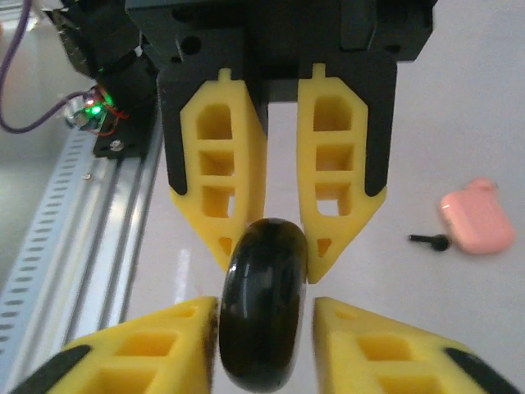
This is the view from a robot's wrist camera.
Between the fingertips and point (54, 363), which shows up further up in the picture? the fingertips
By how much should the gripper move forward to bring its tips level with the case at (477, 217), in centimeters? ~16.8 cm
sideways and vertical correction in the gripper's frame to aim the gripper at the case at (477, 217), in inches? 7.2 in right; 2.6 in down
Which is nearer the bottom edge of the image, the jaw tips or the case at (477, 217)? the jaw tips
